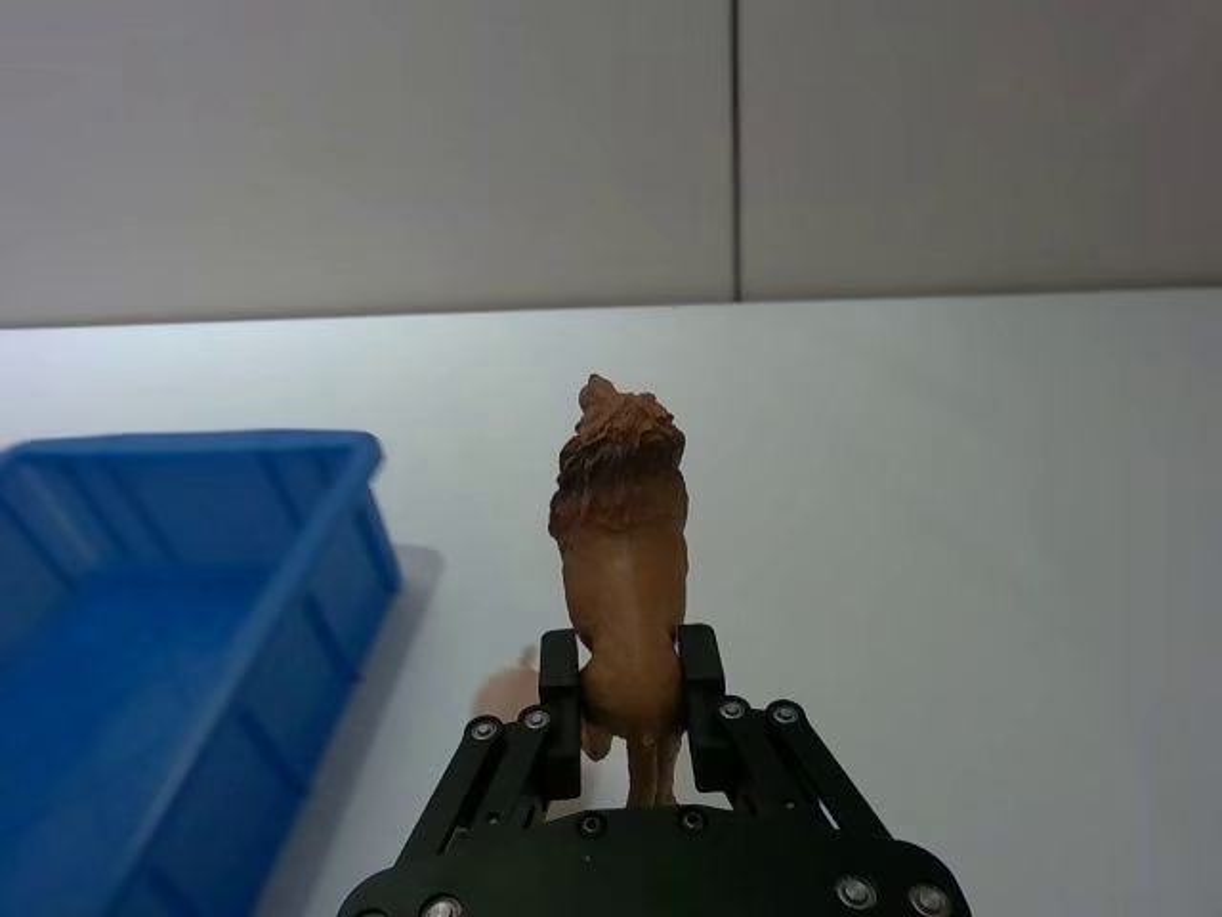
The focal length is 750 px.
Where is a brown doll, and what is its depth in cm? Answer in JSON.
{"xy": [621, 514], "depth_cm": 15.4}
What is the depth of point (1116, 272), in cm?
46.5
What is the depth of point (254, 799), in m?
0.229
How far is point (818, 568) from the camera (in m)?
0.320
